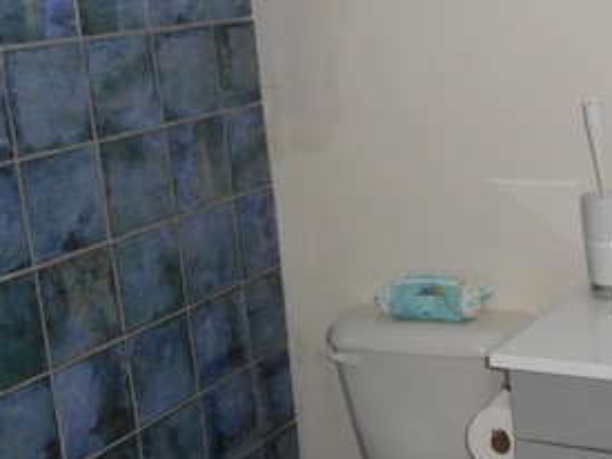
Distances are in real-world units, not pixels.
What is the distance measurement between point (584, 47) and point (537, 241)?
1.37ft

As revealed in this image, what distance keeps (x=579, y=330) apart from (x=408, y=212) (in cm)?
61

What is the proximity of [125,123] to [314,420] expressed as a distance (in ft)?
3.05

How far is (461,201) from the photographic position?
7.08 ft

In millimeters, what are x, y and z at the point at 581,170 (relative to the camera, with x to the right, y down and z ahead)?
(566, -121, 1999)

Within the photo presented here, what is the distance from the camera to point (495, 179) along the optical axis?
2102 millimetres

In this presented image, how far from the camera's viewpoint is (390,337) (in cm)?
208

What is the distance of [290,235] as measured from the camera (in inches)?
94.8

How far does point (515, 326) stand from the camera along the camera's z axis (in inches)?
80.3

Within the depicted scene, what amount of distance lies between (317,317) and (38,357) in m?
0.78

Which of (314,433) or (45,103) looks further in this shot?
(314,433)

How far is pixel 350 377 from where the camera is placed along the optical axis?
7.07 feet

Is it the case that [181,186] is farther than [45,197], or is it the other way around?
[181,186]

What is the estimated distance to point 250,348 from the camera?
7.72ft

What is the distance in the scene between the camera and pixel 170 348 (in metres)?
2.12

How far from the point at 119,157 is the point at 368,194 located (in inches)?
23.7

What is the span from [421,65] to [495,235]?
1.32 feet

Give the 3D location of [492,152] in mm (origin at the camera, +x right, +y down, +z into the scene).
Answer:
(400, -165, 2093)

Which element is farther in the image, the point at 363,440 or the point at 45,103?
the point at 363,440

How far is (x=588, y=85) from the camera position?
195 centimetres

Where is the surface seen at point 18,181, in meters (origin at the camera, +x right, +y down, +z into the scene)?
(-0.51, -0.09, 1.76)
